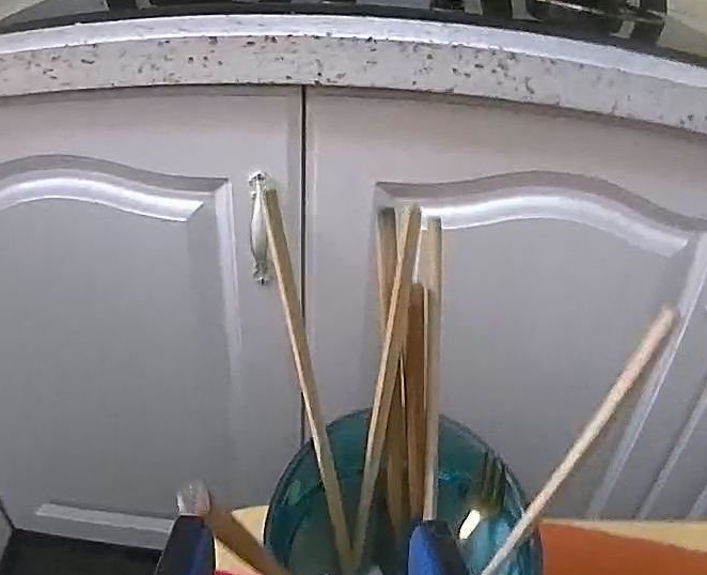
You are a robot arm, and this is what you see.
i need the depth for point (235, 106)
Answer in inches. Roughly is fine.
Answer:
roughly 20 inches
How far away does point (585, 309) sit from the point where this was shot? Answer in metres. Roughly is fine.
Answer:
roughly 0.61 metres
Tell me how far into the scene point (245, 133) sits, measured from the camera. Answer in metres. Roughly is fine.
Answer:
roughly 0.52 metres
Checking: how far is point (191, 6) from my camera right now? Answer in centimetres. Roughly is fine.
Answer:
roughly 52 centimetres
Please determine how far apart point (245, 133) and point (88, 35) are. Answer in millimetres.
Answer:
roughly 154 millimetres
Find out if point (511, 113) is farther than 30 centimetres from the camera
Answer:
yes
